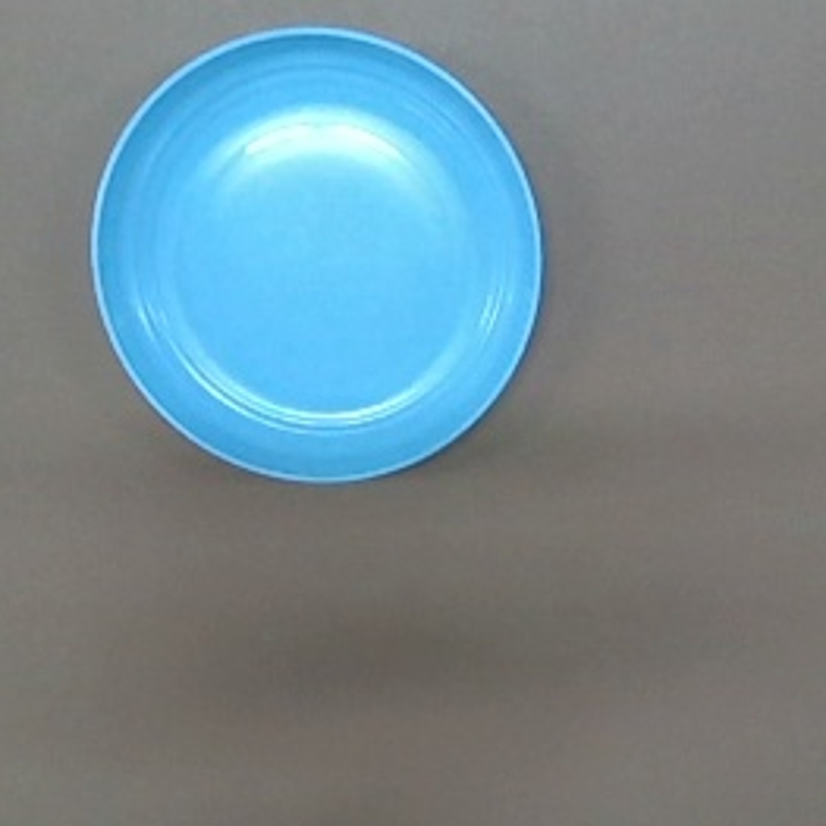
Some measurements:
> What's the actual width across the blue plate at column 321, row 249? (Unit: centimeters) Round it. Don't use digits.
twenty centimetres
